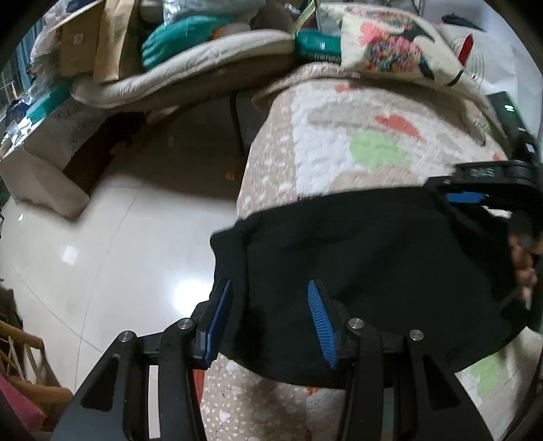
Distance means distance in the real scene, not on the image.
<question>Any idea how far pixel <311, 174> is from pixel <366, 227>? No need to be exact. Answer in a sentence.</question>
<answer>The straight-line distance between pixel <311, 174> and pixel <366, 227> is 9 cm.</answer>
<question>please estimate depth for pixel <186, 293>
No need to be exact. Answer in a sentence.</question>
<answer>Seen from the camera, pixel <186, 293> lies at a depth of 49 cm.</answer>
<question>Estimate how far from the lens pixel <306, 175> is. No need to be exact. Answer in a sentence.</question>
<answer>From the viewpoint of this photo, pixel <306, 175> is 23 cm away.</answer>
<question>How far into the scene is pixel <311, 174>, counting from the camera? No need to be exact. Answer in a sentence.</question>
<answer>The camera sees pixel <311, 174> at a depth of 22 cm.</answer>
